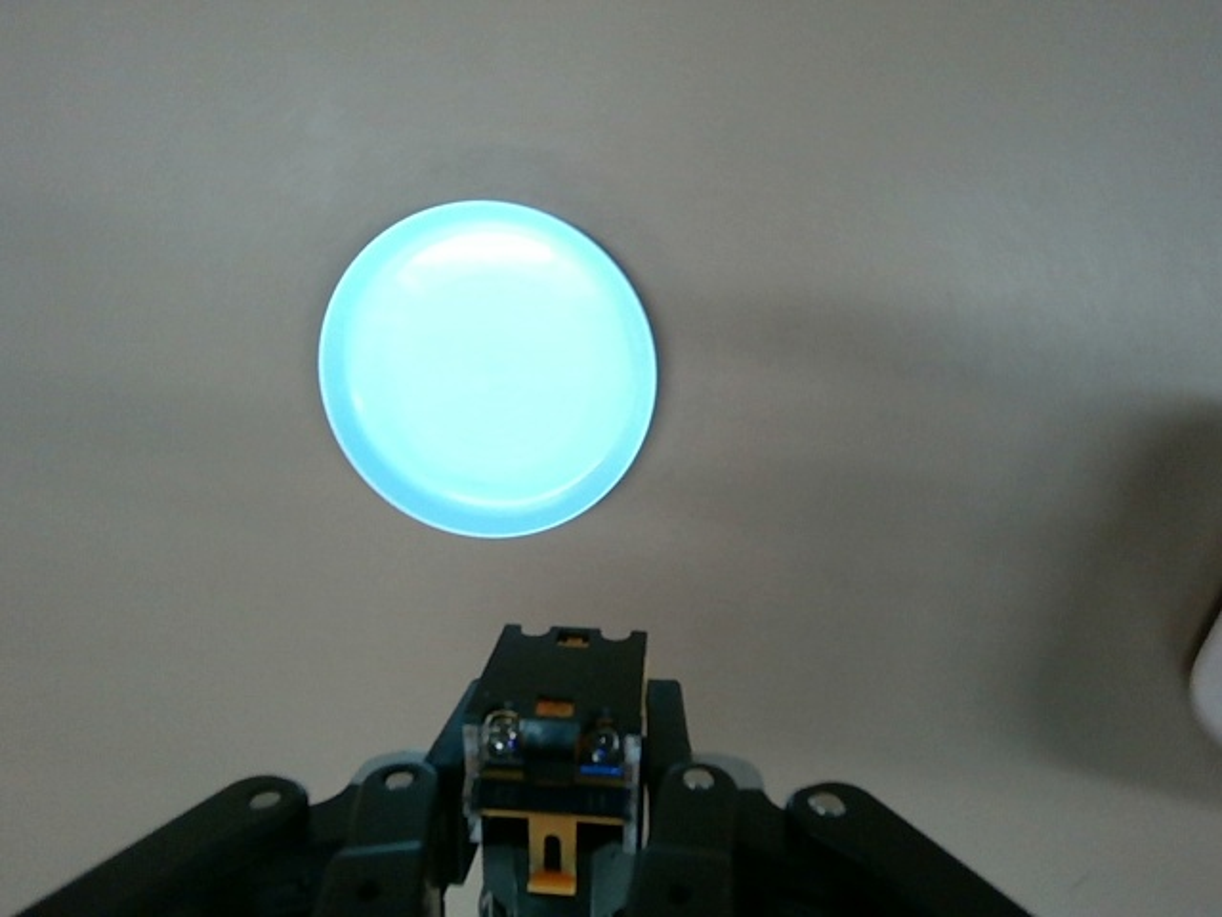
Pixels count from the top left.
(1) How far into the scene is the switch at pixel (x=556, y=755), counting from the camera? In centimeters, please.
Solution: 12 cm
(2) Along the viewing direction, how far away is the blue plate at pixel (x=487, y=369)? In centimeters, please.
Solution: 42 cm
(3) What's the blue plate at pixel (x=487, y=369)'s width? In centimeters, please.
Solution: 19 cm
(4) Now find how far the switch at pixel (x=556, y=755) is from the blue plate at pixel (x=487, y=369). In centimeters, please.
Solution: 33 cm
